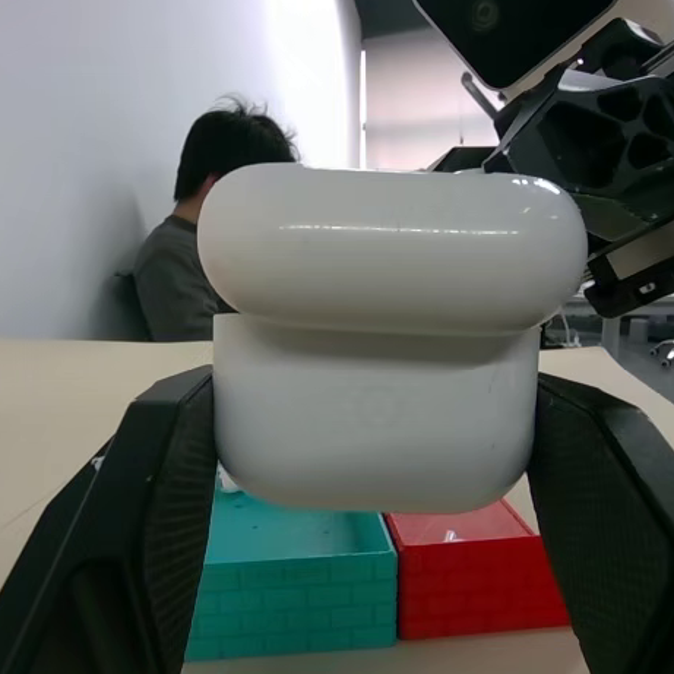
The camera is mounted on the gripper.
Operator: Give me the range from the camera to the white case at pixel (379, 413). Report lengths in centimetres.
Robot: ~8.4 centimetres
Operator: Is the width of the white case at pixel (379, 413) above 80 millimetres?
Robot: no
